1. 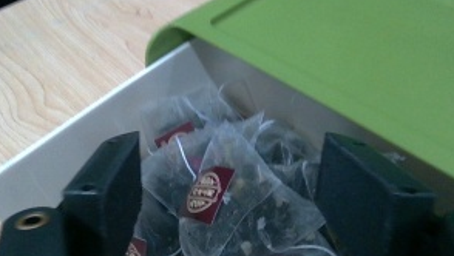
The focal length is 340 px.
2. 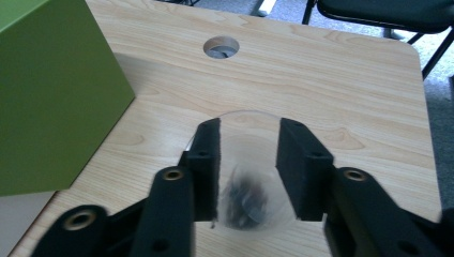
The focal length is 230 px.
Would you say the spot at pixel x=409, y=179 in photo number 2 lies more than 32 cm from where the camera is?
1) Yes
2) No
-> 2
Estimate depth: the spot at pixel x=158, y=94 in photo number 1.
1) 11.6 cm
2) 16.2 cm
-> 2
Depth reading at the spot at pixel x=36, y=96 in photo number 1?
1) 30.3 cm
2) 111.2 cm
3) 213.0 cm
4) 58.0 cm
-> 1
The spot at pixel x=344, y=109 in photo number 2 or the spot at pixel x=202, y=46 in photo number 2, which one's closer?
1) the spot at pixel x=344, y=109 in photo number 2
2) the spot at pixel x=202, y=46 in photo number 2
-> 1
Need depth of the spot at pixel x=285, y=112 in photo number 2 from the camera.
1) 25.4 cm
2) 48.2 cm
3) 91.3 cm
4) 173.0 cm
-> 1
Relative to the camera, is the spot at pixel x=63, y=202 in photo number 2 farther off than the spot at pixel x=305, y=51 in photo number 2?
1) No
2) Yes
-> 1
